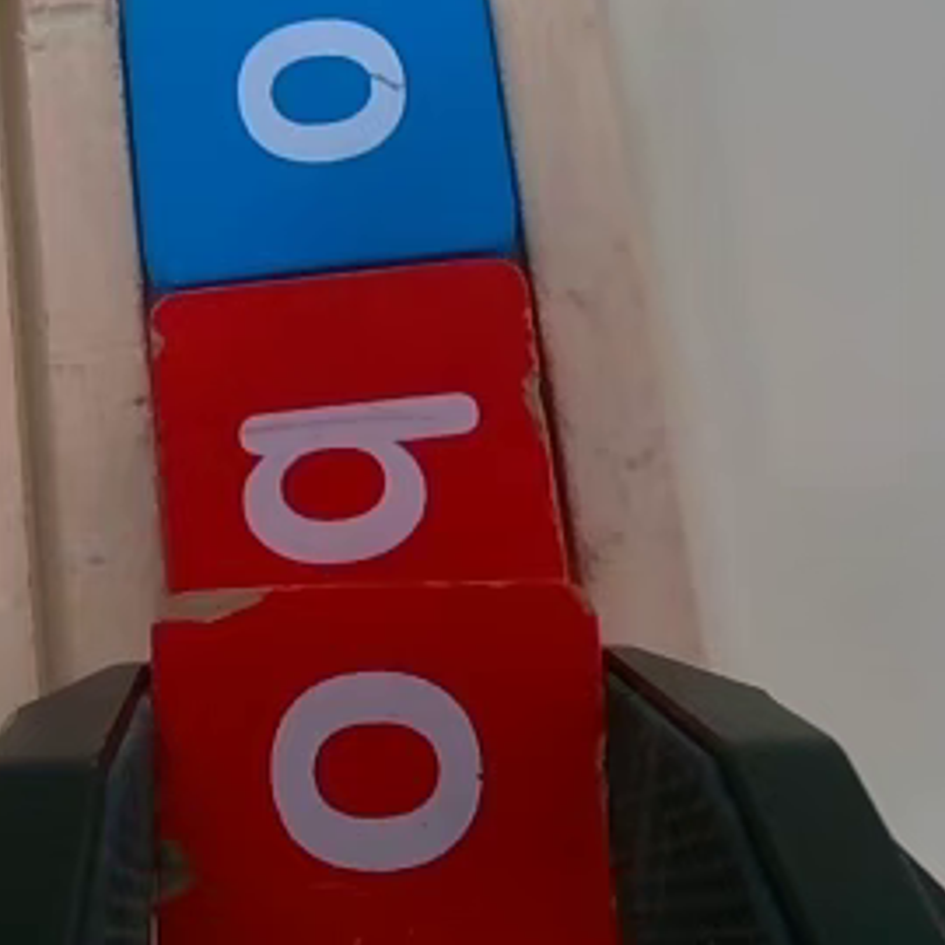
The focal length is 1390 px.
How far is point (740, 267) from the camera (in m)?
0.12
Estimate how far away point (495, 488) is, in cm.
11.4
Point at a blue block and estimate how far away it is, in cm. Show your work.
Location: (316, 124)
Edge pixels: (129, 124), (498, 84)
Apparent span = sqrt((498 - 129)^2 + (124 - 84)^2) = 371 px
Actual span: about 3.3 cm
Depth = focal length * actual span / apparent span = 1390 * 3.3 / 371 = 12.4 cm
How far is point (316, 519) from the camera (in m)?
0.11
